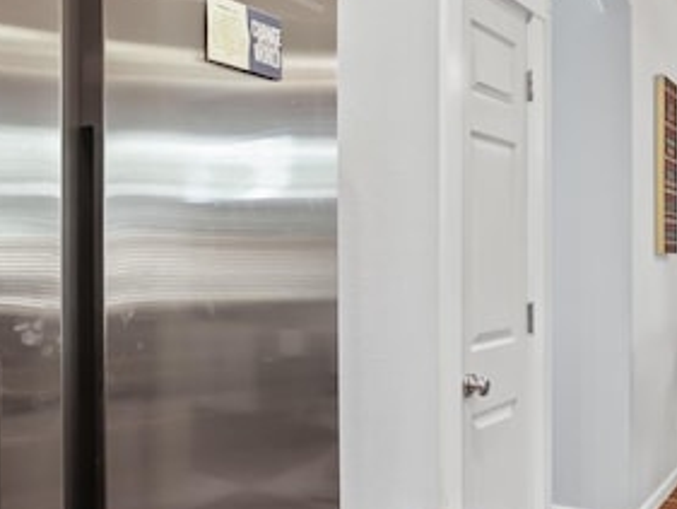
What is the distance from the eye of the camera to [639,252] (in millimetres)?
3518

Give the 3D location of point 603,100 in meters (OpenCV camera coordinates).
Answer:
(1.27, -0.74, 3.56)

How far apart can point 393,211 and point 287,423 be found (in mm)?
689

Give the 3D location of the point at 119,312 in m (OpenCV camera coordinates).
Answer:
(-0.28, 0.07, 1.05)

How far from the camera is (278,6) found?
51.4 inches

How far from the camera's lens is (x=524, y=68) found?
8.21 ft

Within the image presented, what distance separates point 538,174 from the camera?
254cm

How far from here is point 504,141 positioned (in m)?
2.37

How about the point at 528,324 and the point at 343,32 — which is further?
the point at 528,324

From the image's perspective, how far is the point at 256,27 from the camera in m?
1.26

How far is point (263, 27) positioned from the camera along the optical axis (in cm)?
127

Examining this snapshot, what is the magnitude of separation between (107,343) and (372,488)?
0.91 metres

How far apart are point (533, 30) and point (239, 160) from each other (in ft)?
5.44

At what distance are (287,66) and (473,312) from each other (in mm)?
1089

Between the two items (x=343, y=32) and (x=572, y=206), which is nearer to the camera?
(x=343, y=32)

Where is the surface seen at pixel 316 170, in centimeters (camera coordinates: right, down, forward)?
(-3, -15, 139)

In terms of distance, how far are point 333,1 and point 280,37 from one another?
192mm

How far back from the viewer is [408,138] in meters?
1.89

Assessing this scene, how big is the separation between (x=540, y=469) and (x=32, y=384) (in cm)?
202

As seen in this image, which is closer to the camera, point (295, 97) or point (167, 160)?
point (167, 160)

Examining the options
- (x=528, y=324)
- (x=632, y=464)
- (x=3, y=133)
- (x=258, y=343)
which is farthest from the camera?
(x=632, y=464)

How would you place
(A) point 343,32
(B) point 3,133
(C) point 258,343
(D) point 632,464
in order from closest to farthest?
(B) point 3,133, (C) point 258,343, (A) point 343,32, (D) point 632,464

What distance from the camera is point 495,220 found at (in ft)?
7.57
